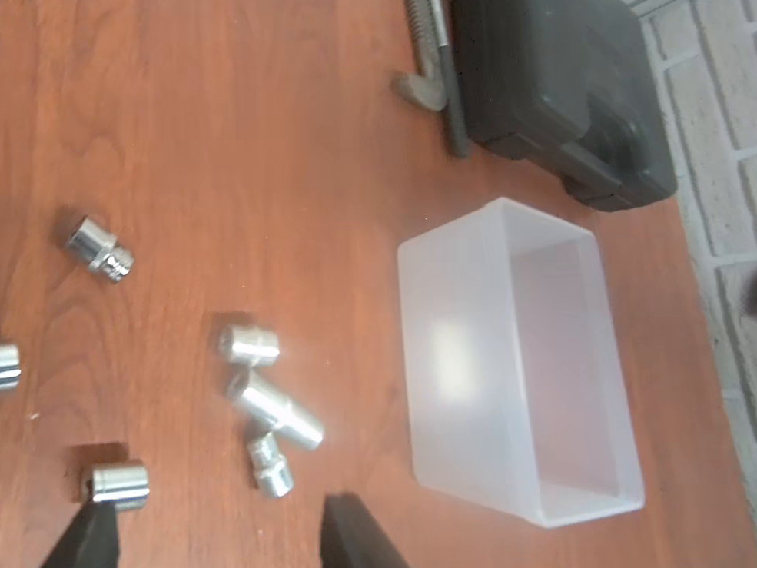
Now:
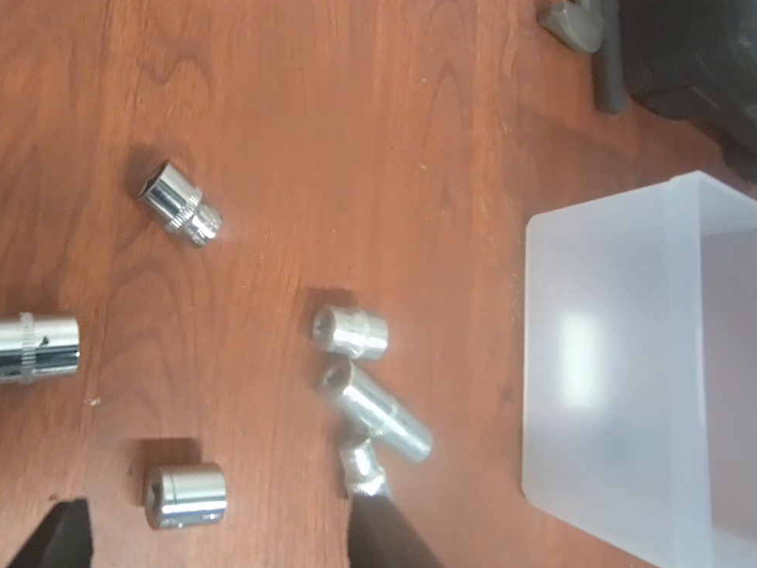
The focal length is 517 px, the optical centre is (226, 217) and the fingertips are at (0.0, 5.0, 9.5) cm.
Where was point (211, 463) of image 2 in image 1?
[136, 460]
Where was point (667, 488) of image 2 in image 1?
[508, 448]
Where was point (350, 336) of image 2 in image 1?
[246, 347]
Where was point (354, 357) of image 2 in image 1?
[252, 364]
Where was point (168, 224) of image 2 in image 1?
[89, 266]
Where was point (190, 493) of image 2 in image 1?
[117, 484]
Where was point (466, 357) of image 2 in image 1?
[354, 363]
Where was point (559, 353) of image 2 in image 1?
[433, 355]
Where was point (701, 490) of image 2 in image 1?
[528, 444]
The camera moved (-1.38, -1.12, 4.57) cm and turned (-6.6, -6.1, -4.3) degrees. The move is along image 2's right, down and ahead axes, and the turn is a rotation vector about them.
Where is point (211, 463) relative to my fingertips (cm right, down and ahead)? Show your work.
Same point in image 1: (136, 460)
Lens distortion: small
Corrected for the turn = (136, 460) rotated by (6.6, 6.1, 4.3) degrees = (180, 383)
Disparity in y = 383 − 463 = -80 px
Pixels from centre = 383 − 217 = 166 px
Depth = (focal length × move down − pixels from centre × move ahead) ÷ disparity = (517 × (-1.12) − 166 × 4.57) ÷ (-80) = (-579.04 − 758.62) ÷ (-80) = -1337.66 ÷ (-80) = 16.7 cm
Right of the camera ≈ -0.5 cm
Down from the camera ≈ 7.5 cm
From the fingertips = (right, down, depth) − fingertips = (-0.5, 7.5, 16.7) − (0.0, 5.0, 9.5) = (-0.5, 2.5, 7.2) cm
Is that point where the fingertips would close? no
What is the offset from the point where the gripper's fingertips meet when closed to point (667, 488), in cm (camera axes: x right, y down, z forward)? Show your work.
Same point in image 1: (508, 448)
Lens distortion: small
Corrected for the turn = (508, 448) rotated by (6.6, 6.1, 4.3) degrees = (552, 414)
Disparity in x = 552 − 667 = -115 px
Pixels from centre = 552 − 226 = 326 px
Depth = (focal length × move right − pixels from centre × move ahead) ÷ disparity = (517 × (-1.38) − 326 × 4.57) ÷ (-115) = (-713.46 − 1489.82) ÷ (-115) = -2203.28 ÷ (-115) = 19.2 cm
Right of the camera ≈ 16.5 cm
Down from the camera ≈ 9.4 cm
From the fingertips = (right, down, depth) − fingertips = (16.5, 9.4, 19.2) − (0.0, 5.0, 9.5) = (16.5, 4.4, 9.7) cm
Is that point where the fingertips would close? no
